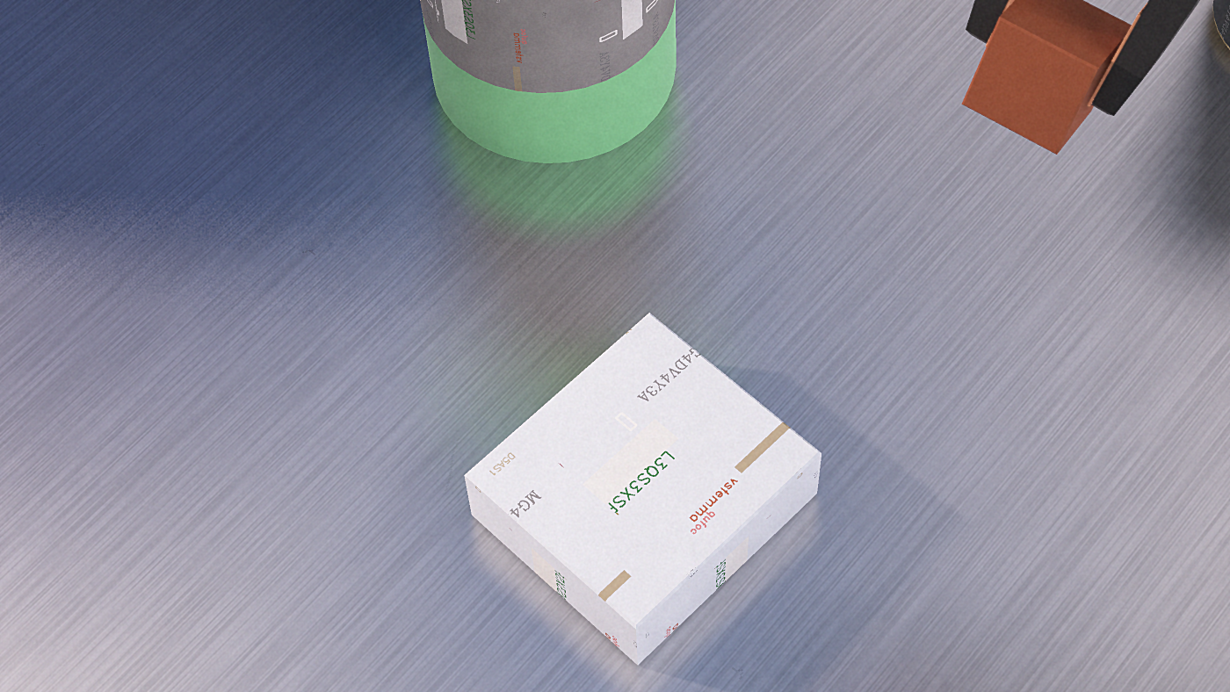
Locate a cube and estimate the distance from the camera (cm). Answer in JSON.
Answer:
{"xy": [1045, 68], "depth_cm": 48.2}

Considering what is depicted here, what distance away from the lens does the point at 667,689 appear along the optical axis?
654 millimetres

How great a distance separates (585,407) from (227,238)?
154 mm

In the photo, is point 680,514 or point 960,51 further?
point 960,51

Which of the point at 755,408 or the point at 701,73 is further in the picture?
the point at 701,73

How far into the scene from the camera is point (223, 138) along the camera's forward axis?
767mm

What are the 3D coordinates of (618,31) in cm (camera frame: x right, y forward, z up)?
(0.1, 70.7, 10.3)

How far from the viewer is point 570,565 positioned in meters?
0.645

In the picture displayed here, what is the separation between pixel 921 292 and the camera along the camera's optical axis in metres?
0.725

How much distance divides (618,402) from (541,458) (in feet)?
0.100

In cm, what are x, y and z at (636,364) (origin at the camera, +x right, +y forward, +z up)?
(0.7, 68.1, -0.6)

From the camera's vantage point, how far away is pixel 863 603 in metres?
0.667

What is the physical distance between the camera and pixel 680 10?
79.1 cm

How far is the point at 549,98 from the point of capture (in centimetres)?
72.6

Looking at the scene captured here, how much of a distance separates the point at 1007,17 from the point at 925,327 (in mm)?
246

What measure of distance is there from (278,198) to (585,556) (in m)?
0.190

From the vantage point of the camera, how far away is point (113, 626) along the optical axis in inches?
26.38
